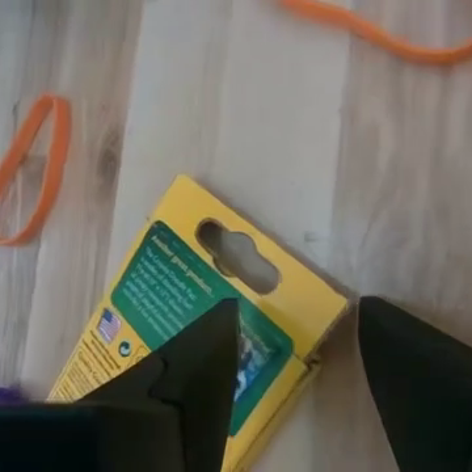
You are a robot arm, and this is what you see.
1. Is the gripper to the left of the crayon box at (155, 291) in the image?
nope
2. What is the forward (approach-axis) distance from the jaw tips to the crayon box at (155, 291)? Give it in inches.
0.7 in
